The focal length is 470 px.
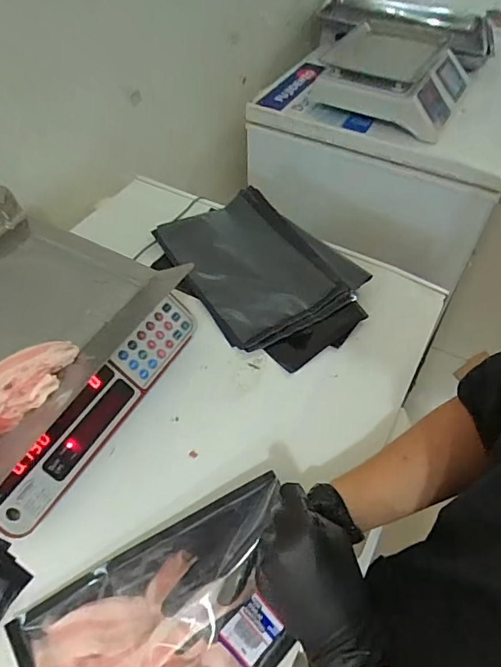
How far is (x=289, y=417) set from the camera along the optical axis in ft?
2.08

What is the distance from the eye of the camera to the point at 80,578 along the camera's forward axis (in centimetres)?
48.2

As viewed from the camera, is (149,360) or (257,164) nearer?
(149,360)

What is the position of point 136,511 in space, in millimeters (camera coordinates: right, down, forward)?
(-132, 207, 540)

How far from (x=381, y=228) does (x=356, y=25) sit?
0.55 metres

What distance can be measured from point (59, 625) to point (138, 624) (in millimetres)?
78

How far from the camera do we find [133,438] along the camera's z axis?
57.5 centimetres

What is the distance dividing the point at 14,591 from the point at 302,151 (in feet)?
3.38

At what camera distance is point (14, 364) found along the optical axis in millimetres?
512

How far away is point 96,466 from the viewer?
0.55 m

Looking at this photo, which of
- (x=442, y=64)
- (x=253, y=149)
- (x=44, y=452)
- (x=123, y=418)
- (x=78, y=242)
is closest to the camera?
(x=44, y=452)

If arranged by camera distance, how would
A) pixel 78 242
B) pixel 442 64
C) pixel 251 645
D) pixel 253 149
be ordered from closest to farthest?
pixel 251 645
pixel 78 242
pixel 442 64
pixel 253 149

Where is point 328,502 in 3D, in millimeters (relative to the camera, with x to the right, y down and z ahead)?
(79, 171, 468)

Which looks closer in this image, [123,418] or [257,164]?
[123,418]

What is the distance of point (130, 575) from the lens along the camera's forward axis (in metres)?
0.48

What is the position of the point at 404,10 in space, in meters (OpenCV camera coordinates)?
(0.421, -0.883, 1.273)

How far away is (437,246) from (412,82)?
0.37 m

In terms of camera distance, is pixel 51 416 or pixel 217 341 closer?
pixel 51 416

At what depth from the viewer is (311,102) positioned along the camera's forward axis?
1084 millimetres

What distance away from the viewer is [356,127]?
1055 mm

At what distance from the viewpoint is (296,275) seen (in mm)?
736

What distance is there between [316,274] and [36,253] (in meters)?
0.41

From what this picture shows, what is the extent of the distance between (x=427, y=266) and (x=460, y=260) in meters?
0.09
